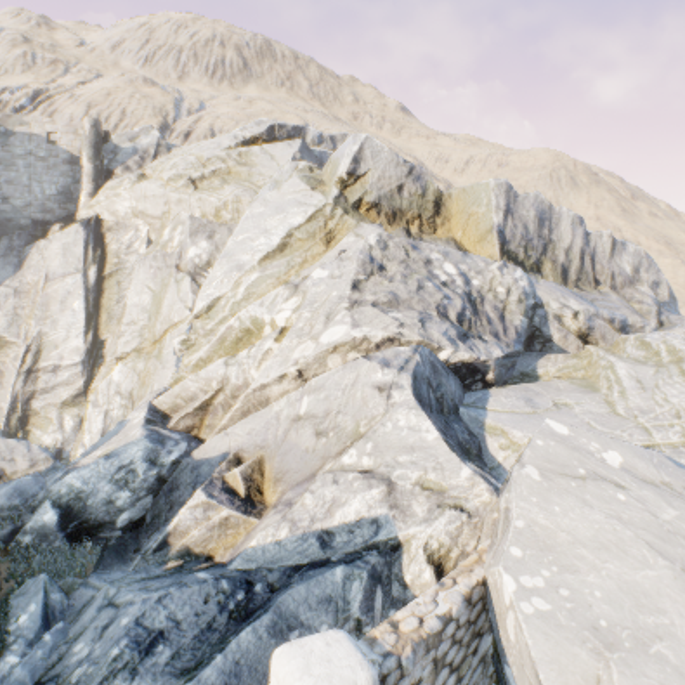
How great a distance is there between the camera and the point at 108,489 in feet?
42.6

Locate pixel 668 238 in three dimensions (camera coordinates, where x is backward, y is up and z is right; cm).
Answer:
(-6124, 1200, 3754)

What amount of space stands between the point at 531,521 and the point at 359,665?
9.57 feet

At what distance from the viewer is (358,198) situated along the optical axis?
2387 centimetres

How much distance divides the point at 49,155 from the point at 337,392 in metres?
31.1

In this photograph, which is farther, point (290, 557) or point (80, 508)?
point (80, 508)

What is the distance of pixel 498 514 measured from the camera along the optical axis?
7653 millimetres

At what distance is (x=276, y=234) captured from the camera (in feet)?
77.8

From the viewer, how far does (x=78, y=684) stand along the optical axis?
6913mm

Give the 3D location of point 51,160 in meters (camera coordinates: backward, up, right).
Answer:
(-34.39, 10.95, -17.32)

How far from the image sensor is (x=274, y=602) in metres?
6.95

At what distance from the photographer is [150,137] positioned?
36890 mm

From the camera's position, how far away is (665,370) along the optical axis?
536 inches

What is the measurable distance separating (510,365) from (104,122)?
218ft

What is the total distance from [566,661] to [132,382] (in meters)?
23.4

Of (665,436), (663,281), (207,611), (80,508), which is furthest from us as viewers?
(663,281)

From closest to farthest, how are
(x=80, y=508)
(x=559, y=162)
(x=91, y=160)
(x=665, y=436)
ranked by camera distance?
1. (x=665, y=436)
2. (x=80, y=508)
3. (x=91, y=160)
4. (x=559, y=162)

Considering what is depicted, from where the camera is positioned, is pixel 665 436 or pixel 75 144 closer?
pixel 665 436

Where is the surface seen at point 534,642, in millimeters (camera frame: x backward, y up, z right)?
(-5164, -2834, 1834)

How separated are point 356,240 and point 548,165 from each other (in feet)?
194

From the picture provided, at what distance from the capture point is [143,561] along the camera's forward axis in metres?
10.7

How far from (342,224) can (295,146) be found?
40.7 feet

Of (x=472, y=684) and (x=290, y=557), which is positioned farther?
(x=290, y=557)
